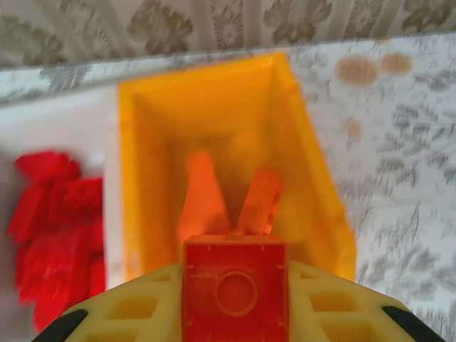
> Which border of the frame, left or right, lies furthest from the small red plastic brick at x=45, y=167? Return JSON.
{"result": "right"}
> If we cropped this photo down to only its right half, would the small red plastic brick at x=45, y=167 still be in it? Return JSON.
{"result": "no"}
